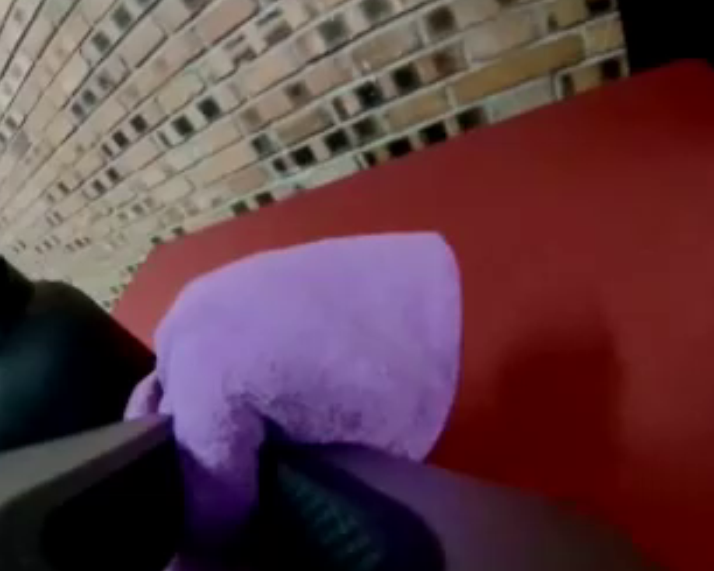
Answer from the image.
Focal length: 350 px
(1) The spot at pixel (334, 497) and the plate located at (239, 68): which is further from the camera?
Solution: Not found
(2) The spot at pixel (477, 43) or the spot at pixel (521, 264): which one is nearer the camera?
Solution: spot at pixel (521, 264)
